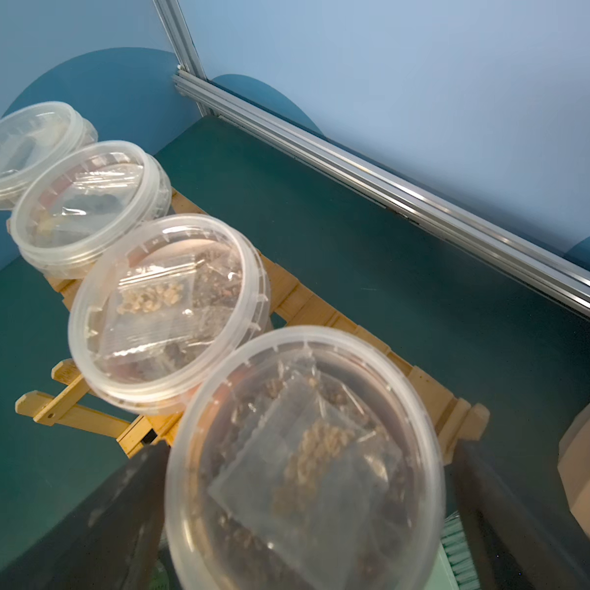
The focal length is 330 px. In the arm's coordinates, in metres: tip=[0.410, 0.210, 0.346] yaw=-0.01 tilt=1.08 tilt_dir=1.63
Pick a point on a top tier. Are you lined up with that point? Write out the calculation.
Top tier: pixel (309, 307)
Going straight down, the gripper lands at: (346, 511)
Error right in the image ≈ -0.007 m
Error up in the image ≈ 0.079 m
Image right, in the arm's axes = (cos(yaw), sin(yaw)) = (cos(-0.01), sin(-0.01)) = (1.000, -0.010)
Image up, in the arm's axes = (-sin(yaw), cos(yaw)) = (0.010, 1.000)
Move = error right · image right + error up · image up = -0.007 · (1.000, -0.010) + 0.079 · (0.010, 1.000) = (-0.006, 0.079) m
Goal = tip + move = (0.410, 0.210) + (-0.006, 0.079) = (0.404, 0.289) m
Distance to move = √((-0.006)² + 0.079²) = 0.079 m
Lined up (within 0.02 m)? 0.079 ≥ 0.02, so no
